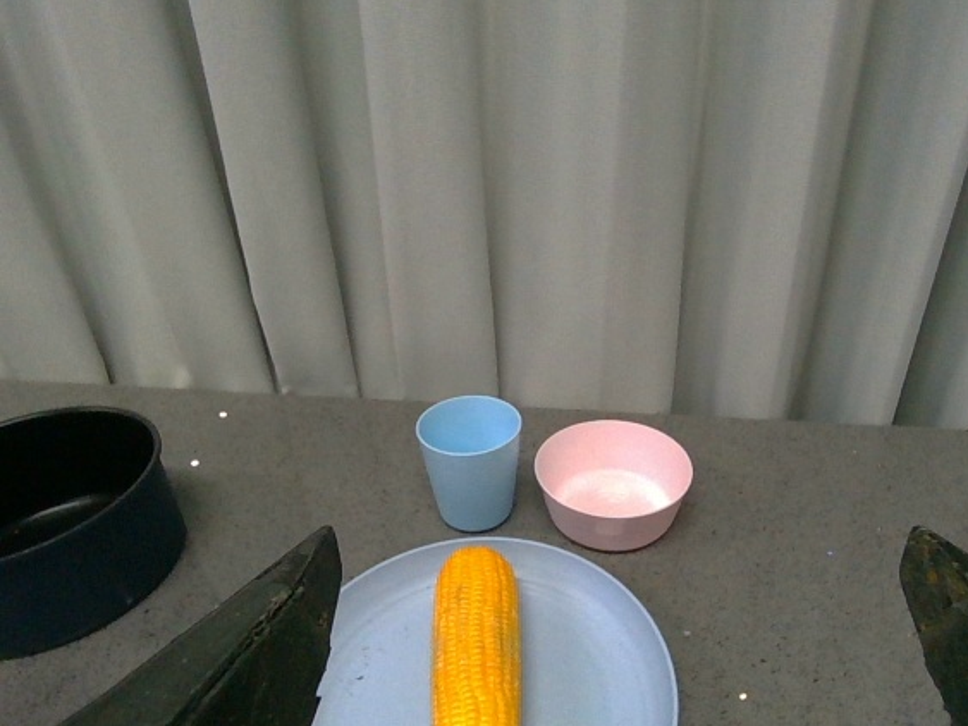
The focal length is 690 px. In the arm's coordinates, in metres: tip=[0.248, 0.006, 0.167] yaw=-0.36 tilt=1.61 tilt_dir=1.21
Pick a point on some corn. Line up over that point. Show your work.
Corn: pixel (477, 666)
Where the gripper would land: below the image
Error right in the image ≈ -0.054 m
Error up in the image ≈ 0.177 m
Image right, in the arm's axes = (cos(yaw), sin(yaw)) = (cos(-0.36), sin(-0.36)) = (0.936, -0.352)
Image up, in the arm's axes = (-sin(yaw), cos(yaw)) = (0.352, 0.936)
Move = error right × image right + error up × image up = -0.054 × (0.936, -0.352) + 0.177 × (0.352, 0.936) = (0.012, 0.185) m
Goal = tip + move = (0.248, 0.006) + (0.012, 0.185) = (0.260, 0.191) m
Length of the move = √(0.012² + 0.185²) = 0.185 m
Lined up before moving (within 0.02 m)? 0.185 ≥ 0.02, so no
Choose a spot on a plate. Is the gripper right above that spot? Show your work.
Plate: pixel (594, 692)
Where the gripper would land: below the image
Error right in the image ≈ 0.010 m
Error up in the image ≈ 0.193 m
Image right, in the arm's axes = (cos(yaw), sin(yaw)) = (cos(-0.36), sin(-0.36)) = (0.936, -0.352)
Image up, in the arm's axes = (-sin(yaw), cos(yaw)) = (0.352, 0.936)
Move = error right × image right + error up × image up = 0.010 × (0.936, -0.352) + 0.193 × (0.352, 0.936) = (0.077, 0.177) m
Goal = tip + move = (0.248, 0.006) + (0.077, 0.177) = (0.325, 0.183) m
Length of the move = √(0.077² + 0.177²) = 0.193 m
Lined up (within 0.02 m)? 0.193 ≥ 0.02, so no
